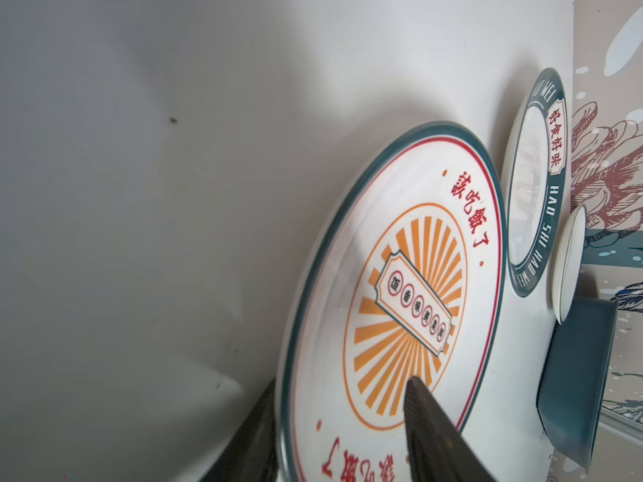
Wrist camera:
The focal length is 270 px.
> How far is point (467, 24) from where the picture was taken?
14.4 centimetres
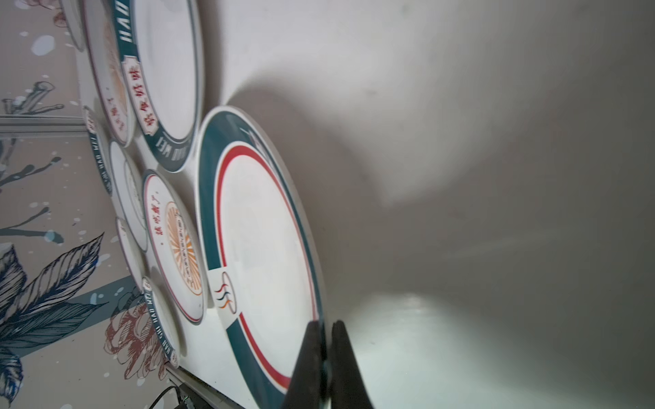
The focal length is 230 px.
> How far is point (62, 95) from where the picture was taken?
61.6 centimetres
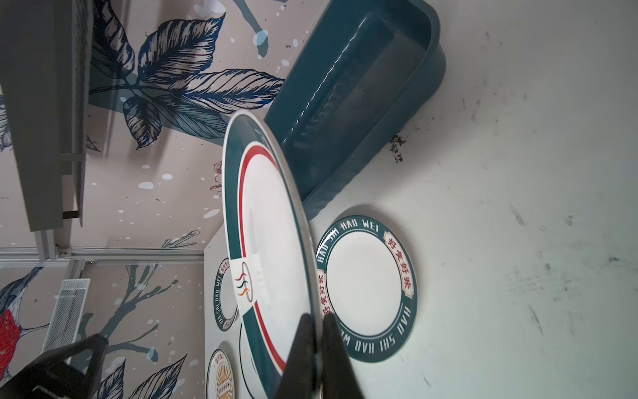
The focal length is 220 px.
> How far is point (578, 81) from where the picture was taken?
19.8 centimetres
